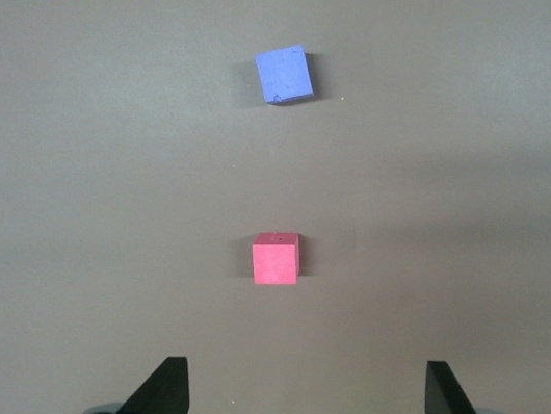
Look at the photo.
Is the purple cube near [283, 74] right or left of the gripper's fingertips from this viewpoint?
left

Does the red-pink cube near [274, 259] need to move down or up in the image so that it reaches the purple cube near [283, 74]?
up

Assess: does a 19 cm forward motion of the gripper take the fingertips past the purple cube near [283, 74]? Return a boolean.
False

